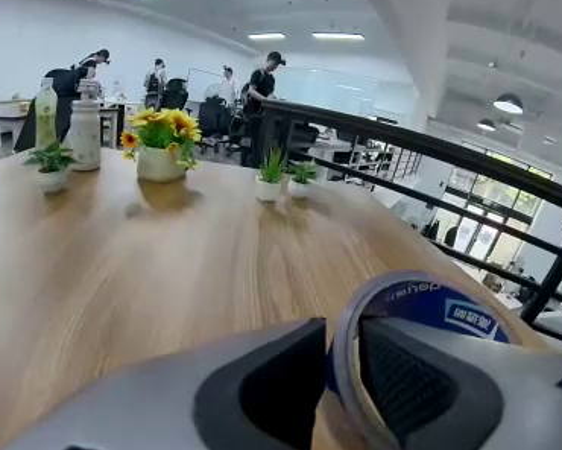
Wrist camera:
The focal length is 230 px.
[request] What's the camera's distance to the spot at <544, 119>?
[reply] 261.7 cm.
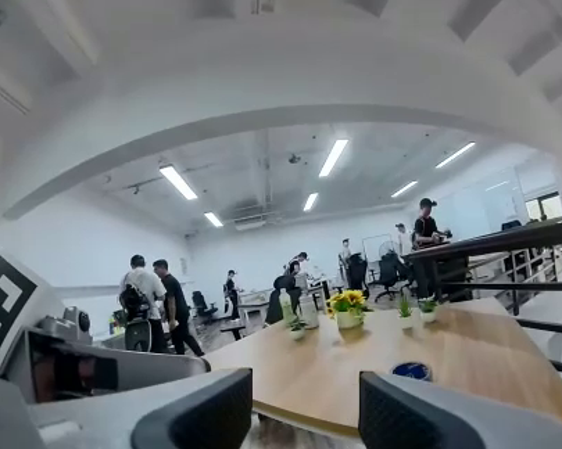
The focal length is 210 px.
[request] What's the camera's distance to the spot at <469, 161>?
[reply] 415.5 cm.
